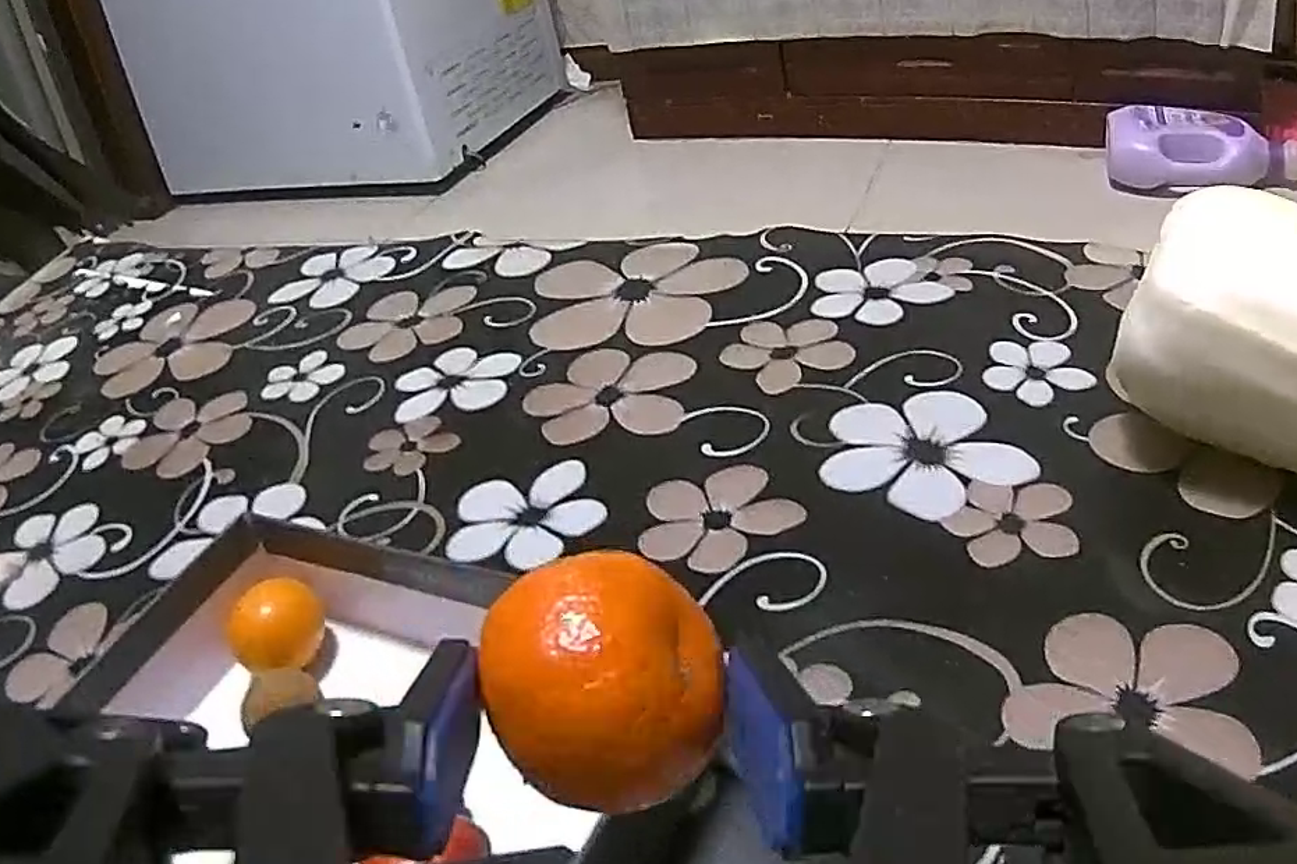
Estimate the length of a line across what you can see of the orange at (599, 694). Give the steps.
Actual span ≈ 3.4 cm
Endpoints: (599, 552), (599, 810)
Apparent span = 810 − 552 = 258 px
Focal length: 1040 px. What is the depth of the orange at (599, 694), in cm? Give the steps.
Depth = focal length × actual span / apparent span = 1040 × 3.4 / 258 = 13.7 cm
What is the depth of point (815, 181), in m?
1.635
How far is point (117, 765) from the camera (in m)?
0.077
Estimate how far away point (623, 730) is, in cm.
12.4
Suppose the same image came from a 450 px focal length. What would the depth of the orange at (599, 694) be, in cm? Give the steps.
Depth = focal length × actual span / apparent span = 450 × 3.4 / 258 = 5.9 cm
